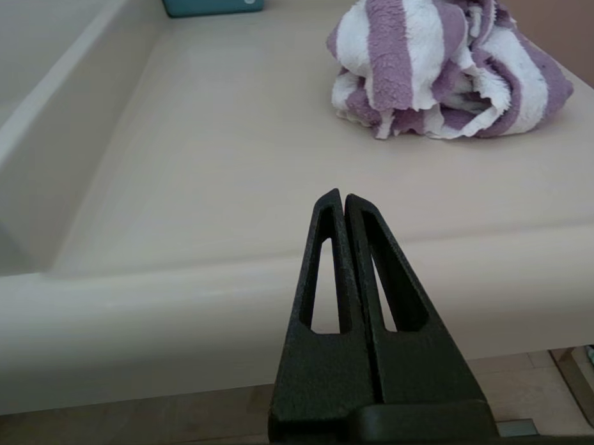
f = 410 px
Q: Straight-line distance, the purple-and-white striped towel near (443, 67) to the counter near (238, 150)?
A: 135 mm
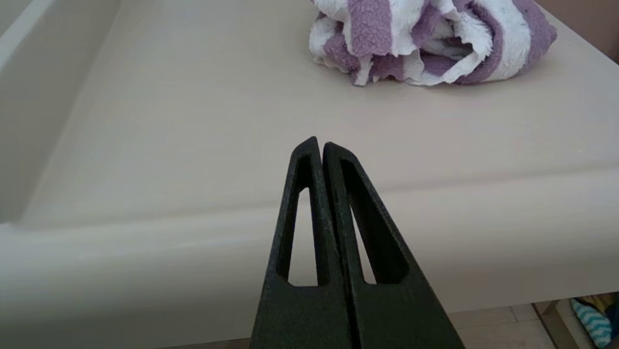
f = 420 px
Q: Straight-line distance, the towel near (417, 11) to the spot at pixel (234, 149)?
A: 129 mm
